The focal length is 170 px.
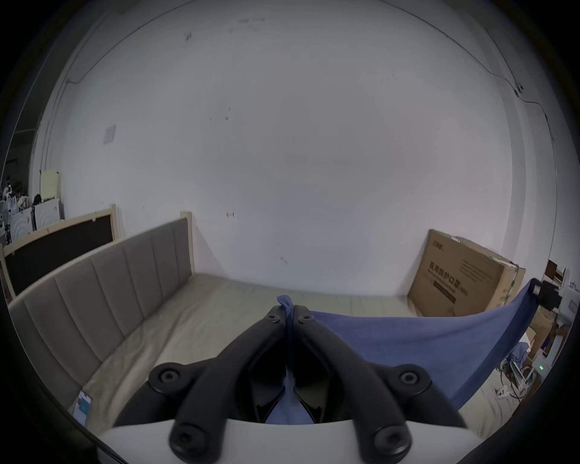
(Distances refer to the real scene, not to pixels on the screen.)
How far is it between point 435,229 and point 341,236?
68.4 cm

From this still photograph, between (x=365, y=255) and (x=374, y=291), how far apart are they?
0.948 ft

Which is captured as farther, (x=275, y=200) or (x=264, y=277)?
(x=264, y=277)

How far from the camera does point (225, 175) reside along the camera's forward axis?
874mm

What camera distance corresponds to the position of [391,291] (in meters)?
1.008

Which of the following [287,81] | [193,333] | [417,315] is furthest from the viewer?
[417,315]

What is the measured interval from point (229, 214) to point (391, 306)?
3.704 feet

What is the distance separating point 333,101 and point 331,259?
90.1 cm

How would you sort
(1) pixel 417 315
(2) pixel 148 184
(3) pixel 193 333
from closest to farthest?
(3) pixel 193 333, (1) pixel 417 315, (2) pixel 148 184

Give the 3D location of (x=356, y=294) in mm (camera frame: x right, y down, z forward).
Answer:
(426, 400, 1012)

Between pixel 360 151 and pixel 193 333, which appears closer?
pixel 193 333

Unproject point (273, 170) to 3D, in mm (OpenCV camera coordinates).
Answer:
(-87, -325, 856)

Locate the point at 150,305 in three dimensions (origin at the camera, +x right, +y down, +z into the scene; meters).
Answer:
(-0.641, 0.336, 0.565)

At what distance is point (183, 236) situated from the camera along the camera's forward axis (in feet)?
2.825

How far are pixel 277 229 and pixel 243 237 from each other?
0.204 metres

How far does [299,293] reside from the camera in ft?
3.186

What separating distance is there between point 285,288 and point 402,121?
124.2 cm

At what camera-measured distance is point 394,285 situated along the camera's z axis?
0.995 meters

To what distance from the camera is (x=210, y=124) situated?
791 mm

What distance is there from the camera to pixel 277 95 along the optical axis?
73.9 centimetres

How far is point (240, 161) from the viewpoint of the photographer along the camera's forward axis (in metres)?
0.851

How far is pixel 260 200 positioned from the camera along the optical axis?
0.902 metres
